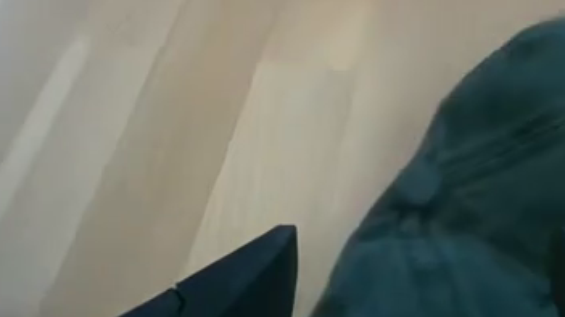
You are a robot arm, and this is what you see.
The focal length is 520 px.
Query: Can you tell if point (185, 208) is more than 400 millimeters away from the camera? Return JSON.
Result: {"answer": false}
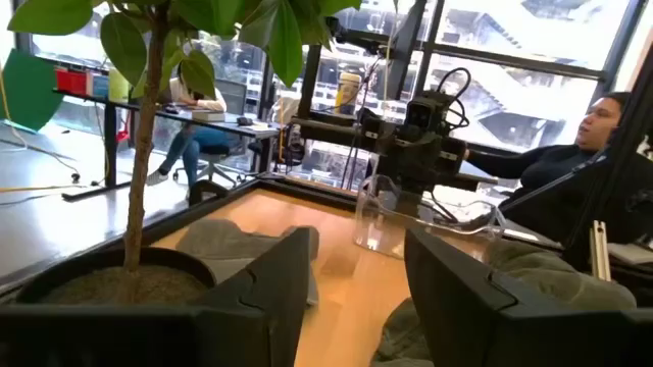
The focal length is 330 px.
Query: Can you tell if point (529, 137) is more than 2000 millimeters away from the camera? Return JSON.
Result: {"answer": true}
